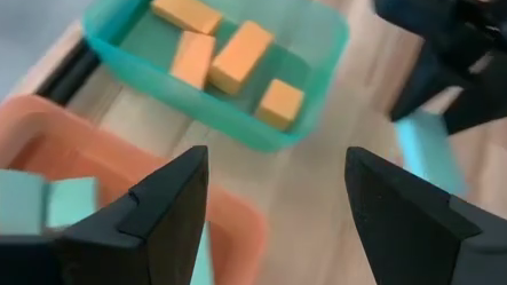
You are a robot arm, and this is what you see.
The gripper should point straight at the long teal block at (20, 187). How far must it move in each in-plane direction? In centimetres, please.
15.8 left, then 7.7 down
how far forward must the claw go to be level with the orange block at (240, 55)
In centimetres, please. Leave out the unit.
21.6
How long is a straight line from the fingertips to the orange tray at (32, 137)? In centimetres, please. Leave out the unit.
23.6
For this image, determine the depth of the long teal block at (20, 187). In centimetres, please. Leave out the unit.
23.6
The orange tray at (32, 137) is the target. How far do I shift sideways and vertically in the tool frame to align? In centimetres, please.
17.1 left, then 6.3 down
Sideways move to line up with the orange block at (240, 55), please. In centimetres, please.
1.9 left
